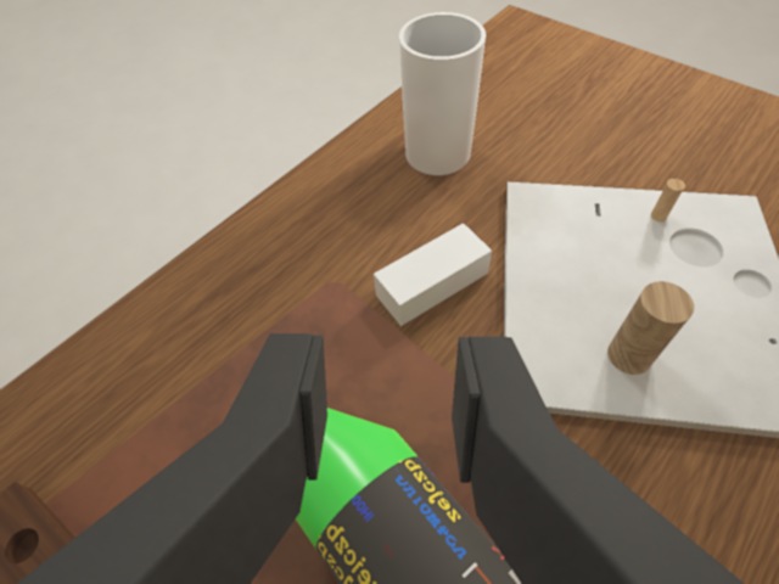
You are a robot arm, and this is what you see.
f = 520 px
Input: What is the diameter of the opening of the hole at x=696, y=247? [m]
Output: 0.037
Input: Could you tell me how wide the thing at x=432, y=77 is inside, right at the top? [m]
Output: 0.057
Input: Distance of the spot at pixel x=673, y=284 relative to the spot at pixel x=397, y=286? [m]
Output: 0.165
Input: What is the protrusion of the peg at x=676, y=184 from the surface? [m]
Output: 0.033
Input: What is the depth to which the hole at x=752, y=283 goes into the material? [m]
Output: 0.003
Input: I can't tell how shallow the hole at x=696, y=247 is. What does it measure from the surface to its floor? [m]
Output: 0.004
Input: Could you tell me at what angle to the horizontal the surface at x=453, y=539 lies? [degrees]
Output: 29
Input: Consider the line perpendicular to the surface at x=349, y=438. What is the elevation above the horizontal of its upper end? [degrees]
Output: 57
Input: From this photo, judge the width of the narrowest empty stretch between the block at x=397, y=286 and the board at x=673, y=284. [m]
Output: 0.013
